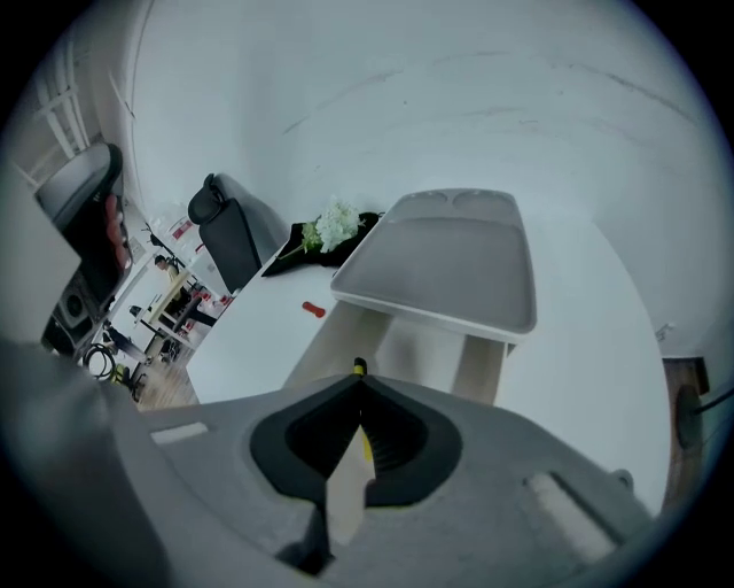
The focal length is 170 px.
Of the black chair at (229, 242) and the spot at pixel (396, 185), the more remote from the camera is the black chair at (229, 242).
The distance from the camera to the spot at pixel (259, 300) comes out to 39 cm.
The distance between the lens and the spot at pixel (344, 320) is 21 cm.
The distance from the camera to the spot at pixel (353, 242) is 34 cm.
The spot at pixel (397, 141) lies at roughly 28 cm from the camera.
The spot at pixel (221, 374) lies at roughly 28 cm from the camera.
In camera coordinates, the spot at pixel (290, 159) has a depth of 40 cm.
